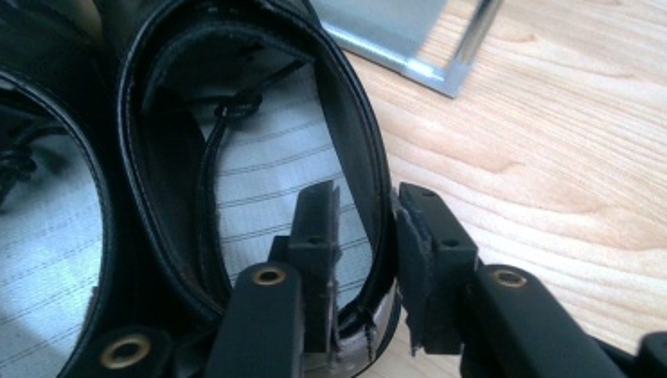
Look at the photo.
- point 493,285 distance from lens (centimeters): 7.1
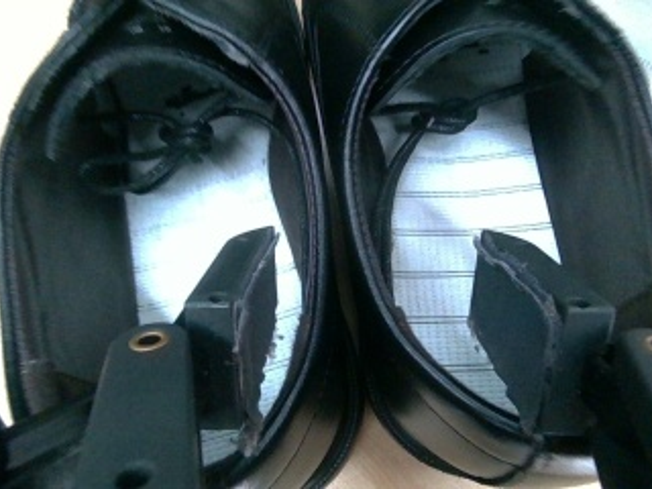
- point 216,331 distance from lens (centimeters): 7.4
